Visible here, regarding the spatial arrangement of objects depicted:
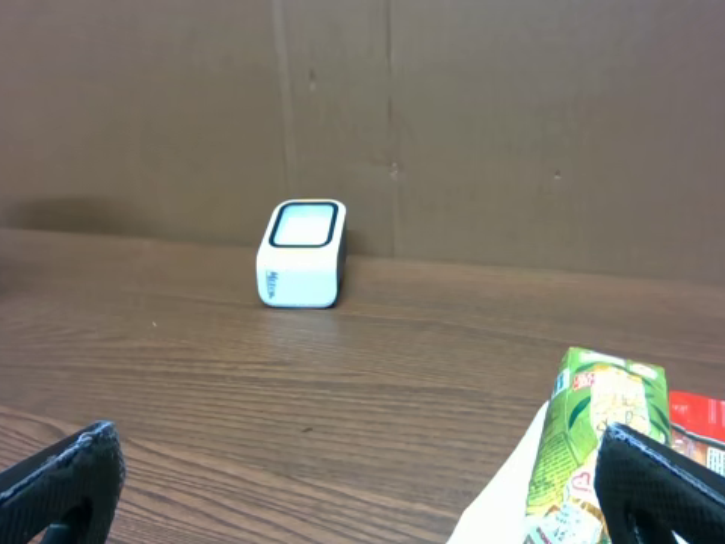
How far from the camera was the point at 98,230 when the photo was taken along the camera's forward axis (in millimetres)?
839

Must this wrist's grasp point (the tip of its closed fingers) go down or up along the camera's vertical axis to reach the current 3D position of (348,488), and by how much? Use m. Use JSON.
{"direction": "down", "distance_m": 0.108}

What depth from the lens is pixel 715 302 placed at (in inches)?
20.61

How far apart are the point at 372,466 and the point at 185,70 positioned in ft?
1.91

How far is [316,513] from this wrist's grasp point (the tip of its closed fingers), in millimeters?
242

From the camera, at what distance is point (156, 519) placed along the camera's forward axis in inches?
12.00

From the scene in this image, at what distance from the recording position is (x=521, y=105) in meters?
0.55

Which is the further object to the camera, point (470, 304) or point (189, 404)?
point (470, 304)

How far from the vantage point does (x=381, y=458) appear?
13.60 inches

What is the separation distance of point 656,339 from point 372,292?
0.29 m

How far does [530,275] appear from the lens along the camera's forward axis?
0.60 meters

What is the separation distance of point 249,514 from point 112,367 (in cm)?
23.2

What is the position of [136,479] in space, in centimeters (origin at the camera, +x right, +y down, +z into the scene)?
(-15.6, 14.3, 33.4)

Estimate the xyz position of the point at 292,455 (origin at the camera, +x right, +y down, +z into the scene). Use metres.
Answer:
(-0.050, 0.131, 0.350)

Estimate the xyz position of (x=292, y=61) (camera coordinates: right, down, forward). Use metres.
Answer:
(-0.089, -0.266, 0.614)

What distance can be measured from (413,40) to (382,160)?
145 mm

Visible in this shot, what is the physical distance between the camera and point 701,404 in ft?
1.06

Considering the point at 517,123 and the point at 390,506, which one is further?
the point at 517,123

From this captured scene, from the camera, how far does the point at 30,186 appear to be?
850mm

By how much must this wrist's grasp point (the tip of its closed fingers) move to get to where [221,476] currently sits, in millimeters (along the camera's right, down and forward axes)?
(-96, 106, 240)

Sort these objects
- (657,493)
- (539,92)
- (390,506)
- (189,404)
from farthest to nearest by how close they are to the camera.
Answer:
(539,92)
(189,404)
(390,506)
(657,493)

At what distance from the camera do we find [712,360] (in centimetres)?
43.1

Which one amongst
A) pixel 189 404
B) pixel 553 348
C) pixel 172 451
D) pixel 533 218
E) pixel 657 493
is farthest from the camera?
pixel 533 218

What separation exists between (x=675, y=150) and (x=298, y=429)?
1.584 feet

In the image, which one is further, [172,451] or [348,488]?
[172,451]

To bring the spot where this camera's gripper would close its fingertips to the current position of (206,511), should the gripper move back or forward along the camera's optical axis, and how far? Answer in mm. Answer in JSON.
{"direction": "forward", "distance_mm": 215}

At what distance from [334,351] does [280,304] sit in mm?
112
